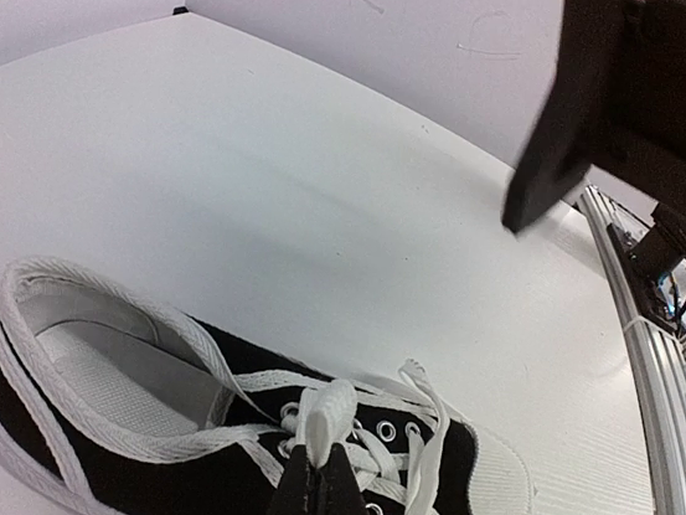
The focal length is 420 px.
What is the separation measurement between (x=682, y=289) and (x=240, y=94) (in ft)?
2.151

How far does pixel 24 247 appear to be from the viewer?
0.633 ft

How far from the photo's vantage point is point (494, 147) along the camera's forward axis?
0.616 metres

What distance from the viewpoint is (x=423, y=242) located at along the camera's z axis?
34.7 centimetres

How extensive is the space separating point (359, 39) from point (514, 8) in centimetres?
23.5

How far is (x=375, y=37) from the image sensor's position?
566 millimetres

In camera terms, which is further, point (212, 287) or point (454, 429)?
point (212, 287)

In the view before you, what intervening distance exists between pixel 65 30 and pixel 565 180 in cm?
56.1

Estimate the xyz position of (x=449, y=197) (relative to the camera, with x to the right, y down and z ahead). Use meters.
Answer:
(0.111, -0.061, 0.426)

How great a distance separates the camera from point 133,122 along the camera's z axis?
31.3 centimetres

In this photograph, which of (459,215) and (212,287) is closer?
(212,287)

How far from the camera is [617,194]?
61.3cm

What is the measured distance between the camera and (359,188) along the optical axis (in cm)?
37.1

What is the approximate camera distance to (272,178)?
330 mm

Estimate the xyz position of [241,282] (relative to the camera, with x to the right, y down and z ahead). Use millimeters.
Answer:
(-60, 15, 245)

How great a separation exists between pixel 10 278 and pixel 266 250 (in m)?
0.185

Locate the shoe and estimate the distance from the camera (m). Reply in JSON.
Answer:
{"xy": [120, 457], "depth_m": 0.095}

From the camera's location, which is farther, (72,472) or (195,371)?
(195,371)
